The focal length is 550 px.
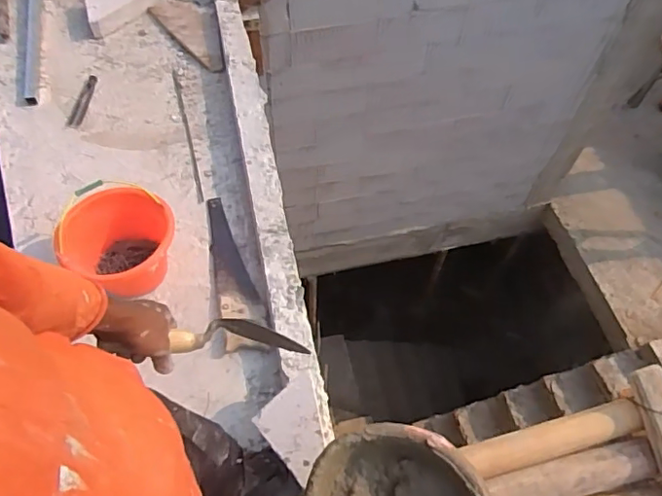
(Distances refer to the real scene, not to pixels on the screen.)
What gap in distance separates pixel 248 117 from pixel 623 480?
135.9cm

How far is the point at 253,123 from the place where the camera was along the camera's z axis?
171.4cm

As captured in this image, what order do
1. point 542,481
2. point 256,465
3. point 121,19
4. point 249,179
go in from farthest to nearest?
point 121,19, point 249,179, point 256,465, point 542,481

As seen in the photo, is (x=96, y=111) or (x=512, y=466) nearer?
(x=512, y=466)

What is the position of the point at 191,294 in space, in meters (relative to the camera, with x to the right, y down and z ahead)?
(-0.382, 0.126, 1.486)

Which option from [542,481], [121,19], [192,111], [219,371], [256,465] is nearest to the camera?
[542,481]

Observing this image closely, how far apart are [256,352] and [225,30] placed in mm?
1178

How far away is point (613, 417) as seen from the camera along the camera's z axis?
3.630 feet

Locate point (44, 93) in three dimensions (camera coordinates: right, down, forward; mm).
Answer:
(-985, -529, 1862)

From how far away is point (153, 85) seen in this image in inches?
74.57

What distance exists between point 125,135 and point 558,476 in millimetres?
1563

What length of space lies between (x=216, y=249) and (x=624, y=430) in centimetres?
109.2

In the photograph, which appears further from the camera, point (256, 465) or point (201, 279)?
point (201, 279)

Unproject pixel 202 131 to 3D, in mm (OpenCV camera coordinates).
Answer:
(-421, -381, 1788)

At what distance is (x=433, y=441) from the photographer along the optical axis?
34.93 inches

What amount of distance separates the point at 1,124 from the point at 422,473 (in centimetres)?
169.4

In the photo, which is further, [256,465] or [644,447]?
[256,465]

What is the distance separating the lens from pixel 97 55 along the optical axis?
194.9 centimetres

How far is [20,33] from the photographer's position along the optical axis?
2014mm

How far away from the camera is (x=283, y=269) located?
4.761ft

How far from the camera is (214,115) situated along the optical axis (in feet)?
5.943

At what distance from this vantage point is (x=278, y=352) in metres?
1.369

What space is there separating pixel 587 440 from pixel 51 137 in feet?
5.686
